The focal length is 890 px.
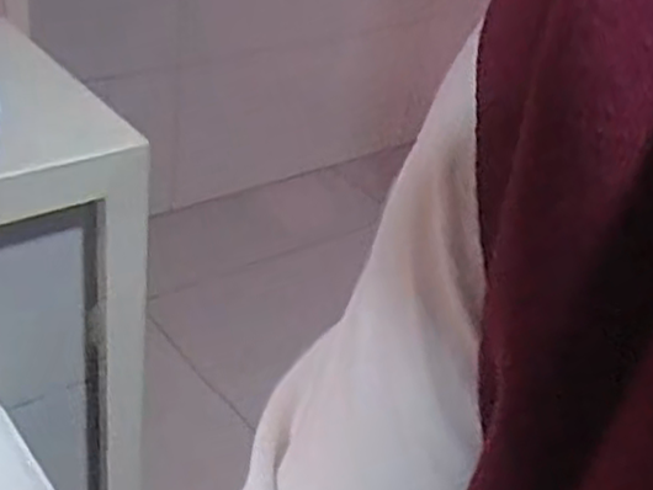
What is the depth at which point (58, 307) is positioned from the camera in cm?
56.6

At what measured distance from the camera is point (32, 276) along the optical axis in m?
0.532

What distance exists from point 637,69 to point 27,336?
0.470 m

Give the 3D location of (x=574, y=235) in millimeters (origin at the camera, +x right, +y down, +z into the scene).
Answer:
(50, -2, 184)

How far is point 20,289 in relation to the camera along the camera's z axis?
0.534 meters

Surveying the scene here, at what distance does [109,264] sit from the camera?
0.569 metres

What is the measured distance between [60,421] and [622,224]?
1.696ft

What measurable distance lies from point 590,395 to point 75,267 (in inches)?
16.66

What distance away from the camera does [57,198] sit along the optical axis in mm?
497

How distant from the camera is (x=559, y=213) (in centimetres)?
18.6

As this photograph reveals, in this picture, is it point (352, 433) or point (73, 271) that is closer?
point (352, 433)

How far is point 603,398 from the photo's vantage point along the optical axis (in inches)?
7.28

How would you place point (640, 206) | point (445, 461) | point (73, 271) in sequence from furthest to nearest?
point (73, 271)
point (445, 461)
point (640, 206)

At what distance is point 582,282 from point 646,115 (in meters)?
0.035

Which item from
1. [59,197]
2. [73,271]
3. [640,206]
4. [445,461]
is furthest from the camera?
[73,271]

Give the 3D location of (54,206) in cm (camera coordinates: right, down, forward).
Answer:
(-15.6, -2.2, 50.0)

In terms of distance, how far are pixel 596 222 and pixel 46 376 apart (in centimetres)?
48.9

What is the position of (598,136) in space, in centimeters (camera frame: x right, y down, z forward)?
(5.3, -2.1, 18.1)

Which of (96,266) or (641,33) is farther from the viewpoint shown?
(96,266)

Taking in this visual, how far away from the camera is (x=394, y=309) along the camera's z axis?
23.9 cm

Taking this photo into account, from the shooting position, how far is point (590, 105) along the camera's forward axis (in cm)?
18.1

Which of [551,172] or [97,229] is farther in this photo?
[97,229]
